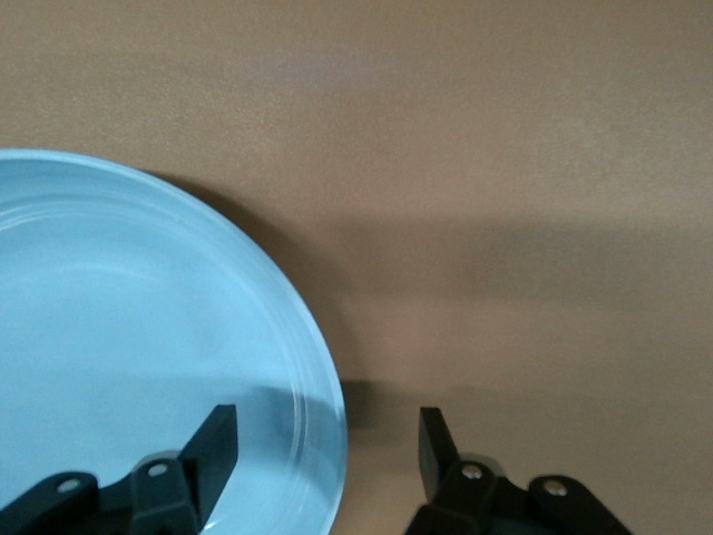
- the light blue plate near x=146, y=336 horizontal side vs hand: Left
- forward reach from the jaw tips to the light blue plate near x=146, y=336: 0.2 in
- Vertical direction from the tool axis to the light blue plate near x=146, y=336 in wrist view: Up
